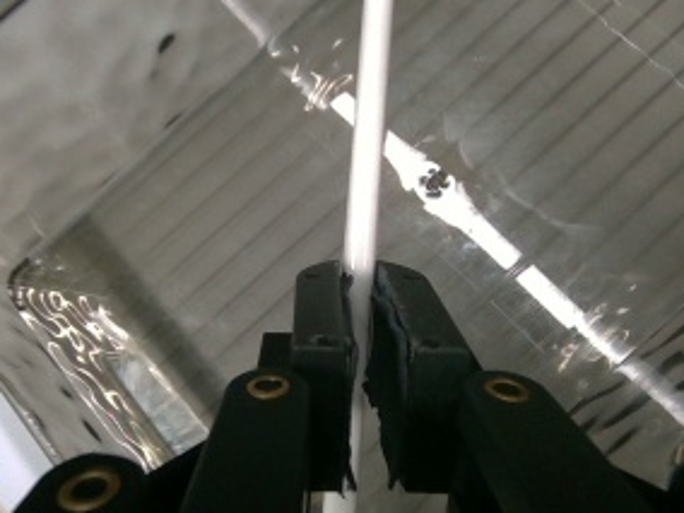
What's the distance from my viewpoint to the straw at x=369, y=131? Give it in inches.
4.1 in
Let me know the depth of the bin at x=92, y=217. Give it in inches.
6.8 in
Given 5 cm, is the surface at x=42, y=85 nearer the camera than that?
No
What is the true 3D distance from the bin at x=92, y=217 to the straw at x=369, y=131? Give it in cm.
11.4 cm
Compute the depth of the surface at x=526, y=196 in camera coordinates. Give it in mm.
164 mm
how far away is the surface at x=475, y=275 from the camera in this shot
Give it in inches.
6.3 in
